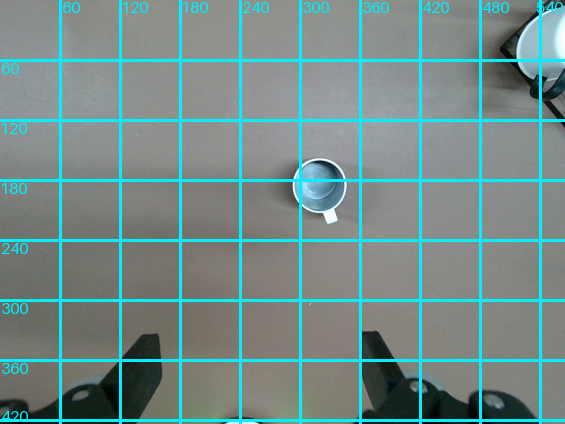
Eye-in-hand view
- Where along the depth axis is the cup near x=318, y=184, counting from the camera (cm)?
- That's 60.8 centimetres.
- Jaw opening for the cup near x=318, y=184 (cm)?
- I'd estimate 9.3 centimetres.
